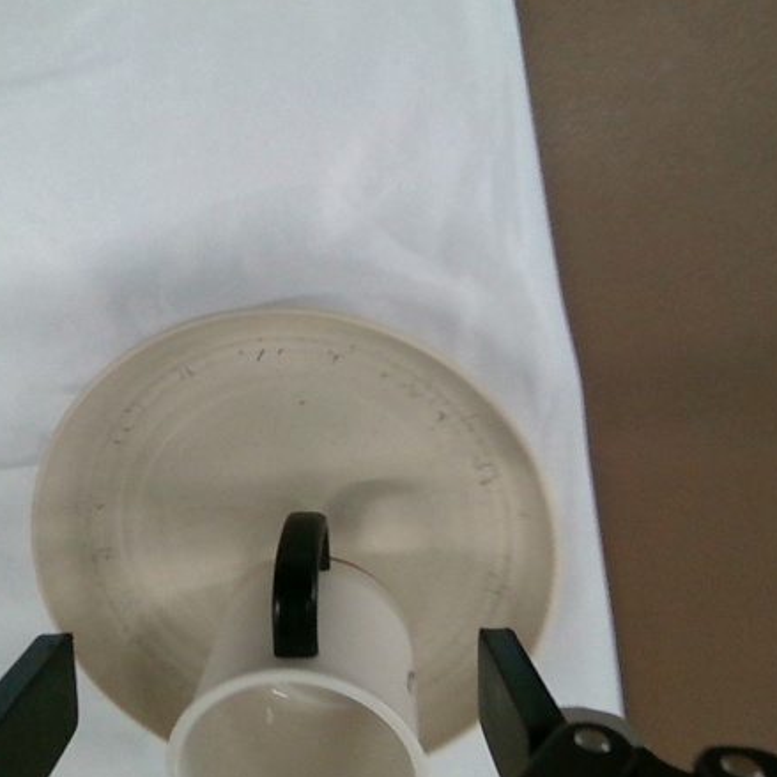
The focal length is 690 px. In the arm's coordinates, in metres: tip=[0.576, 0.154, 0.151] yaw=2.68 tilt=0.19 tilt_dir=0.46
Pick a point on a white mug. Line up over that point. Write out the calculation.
White mug: at (296, 735)
Spot straight below the gripper: (331, 448)
Offset right in the picture: about -0.016 m
Offset up in the picture: about -0.140 m
Picture right, in the arm's axes = (cos(yaw), sin(yaw)) = (cos(2.68), sin(2.68)) = (-0.895, 0.445)
Picture up, in the arm's axes = (-sin(yaw), cos(yaw)) = (-0.445, -0.895)
Move = offset right * picture right + offset up * picture up = -0.016 * (-0.895, 0.445) + (-0.140) * (-0.445, -0.895) = (0.077, 0.118) m
Goal = tip + move = (0.576, 0.154) + (0.077, 0.118) = (0.653, 0.272) m
Distance to move = sqrt(0.077^2 + 0.118^2) = 0.141 m
Already lined up (within 0.02 m)? 0.141 >= 0.02, so no
